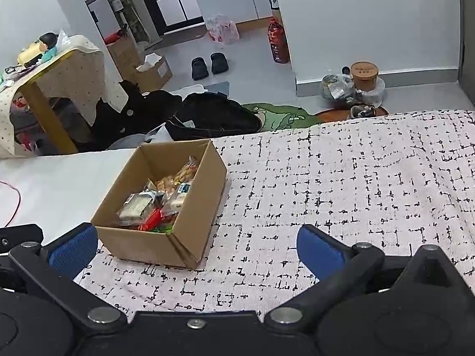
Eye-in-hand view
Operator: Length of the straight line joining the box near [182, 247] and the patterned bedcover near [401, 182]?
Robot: 35.5 cm
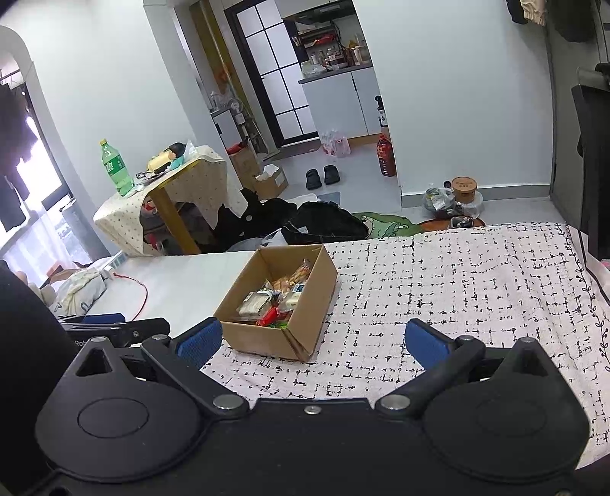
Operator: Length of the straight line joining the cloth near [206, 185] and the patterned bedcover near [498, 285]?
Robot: 130.4 cm
